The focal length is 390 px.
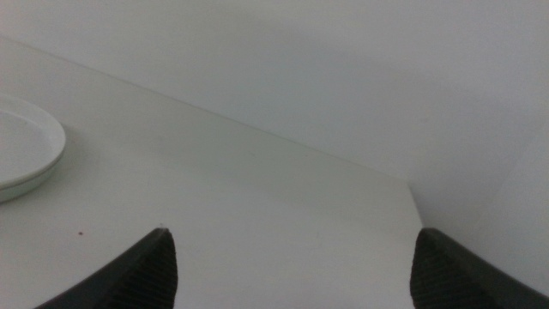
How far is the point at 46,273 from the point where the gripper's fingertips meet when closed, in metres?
0.257

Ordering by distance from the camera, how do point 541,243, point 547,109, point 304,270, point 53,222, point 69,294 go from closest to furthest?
point 69,294, point 53,222, point 304,270, point 541,243, point 547,109

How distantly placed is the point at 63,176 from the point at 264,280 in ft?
0.750

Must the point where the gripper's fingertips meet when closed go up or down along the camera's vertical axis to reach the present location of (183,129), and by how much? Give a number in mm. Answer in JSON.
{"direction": "up", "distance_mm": 72}

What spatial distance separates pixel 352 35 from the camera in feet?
1.883

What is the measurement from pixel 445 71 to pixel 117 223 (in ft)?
1.629

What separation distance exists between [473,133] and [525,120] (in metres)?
0.075

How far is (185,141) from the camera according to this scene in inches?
21.37

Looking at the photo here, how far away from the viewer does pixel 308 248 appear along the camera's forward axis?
0.425 m

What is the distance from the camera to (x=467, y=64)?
57.3 centimetres

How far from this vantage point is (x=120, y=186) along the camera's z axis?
1.348ft

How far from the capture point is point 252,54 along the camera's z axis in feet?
1.977

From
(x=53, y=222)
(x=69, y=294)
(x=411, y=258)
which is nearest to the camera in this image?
(x=69, y=294)

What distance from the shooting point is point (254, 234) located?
0.414 meters

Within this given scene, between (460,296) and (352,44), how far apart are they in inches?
20.96

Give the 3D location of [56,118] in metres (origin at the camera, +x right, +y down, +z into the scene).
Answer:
(-0.264, -0.047, 0.484)

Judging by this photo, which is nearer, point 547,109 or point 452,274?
point 452,274

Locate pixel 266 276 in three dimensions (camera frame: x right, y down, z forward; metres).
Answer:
(-0.002, 0.114, 0.367)

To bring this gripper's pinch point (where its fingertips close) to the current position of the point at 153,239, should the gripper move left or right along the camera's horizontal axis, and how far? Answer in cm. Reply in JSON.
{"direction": "left", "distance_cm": 3.9}

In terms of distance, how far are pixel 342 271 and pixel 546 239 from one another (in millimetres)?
331

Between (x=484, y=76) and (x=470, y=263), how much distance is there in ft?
1.883

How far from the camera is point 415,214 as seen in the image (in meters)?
0.579

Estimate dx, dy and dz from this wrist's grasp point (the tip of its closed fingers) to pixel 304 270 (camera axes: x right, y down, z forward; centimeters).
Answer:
(2.9, 8.4, 27.4)

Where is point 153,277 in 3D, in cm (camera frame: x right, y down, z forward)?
(-2.9, 3.1, 9.9)

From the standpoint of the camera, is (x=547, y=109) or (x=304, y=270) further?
(x=547, y=109)

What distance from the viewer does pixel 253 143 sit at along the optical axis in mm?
604

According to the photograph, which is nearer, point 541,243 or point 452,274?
point 452,274
